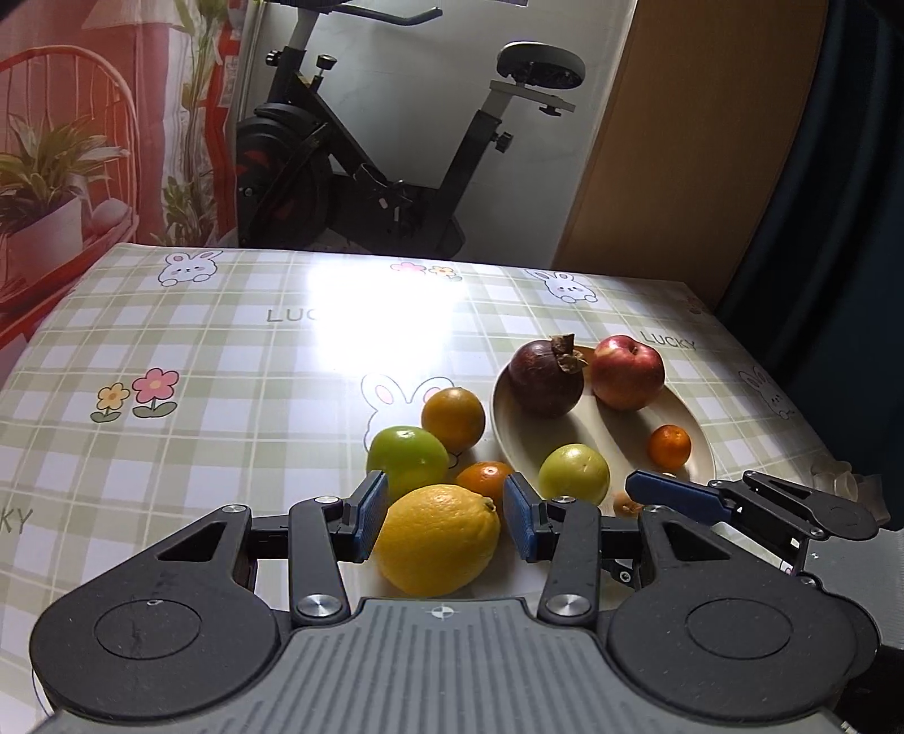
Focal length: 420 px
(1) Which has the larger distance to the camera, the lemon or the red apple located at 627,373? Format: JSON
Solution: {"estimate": "red apple"}
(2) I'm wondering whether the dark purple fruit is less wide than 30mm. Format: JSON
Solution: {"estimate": false}
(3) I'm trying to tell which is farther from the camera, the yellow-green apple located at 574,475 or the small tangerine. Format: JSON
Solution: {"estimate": "small tangerine"}
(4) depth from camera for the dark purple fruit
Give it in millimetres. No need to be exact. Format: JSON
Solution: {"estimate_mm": 295}
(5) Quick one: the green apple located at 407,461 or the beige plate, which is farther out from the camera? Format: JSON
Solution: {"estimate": "beige plate"}
